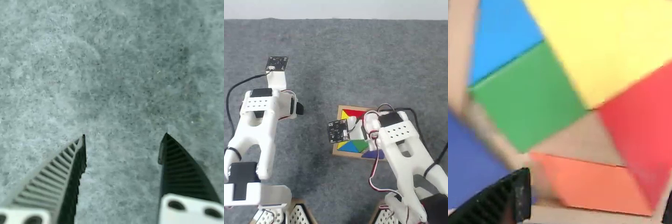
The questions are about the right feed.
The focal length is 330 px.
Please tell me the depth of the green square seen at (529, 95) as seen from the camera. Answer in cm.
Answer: 13.3 centimetres.
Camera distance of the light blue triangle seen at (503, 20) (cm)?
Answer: 12.2 centimetres.
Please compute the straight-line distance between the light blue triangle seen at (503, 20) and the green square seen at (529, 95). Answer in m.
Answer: 0.030 metres.
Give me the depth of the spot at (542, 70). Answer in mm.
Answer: 130 millimetres.
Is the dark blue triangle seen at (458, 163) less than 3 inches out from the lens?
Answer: No.
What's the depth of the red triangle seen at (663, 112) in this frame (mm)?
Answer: 151 millimetres.
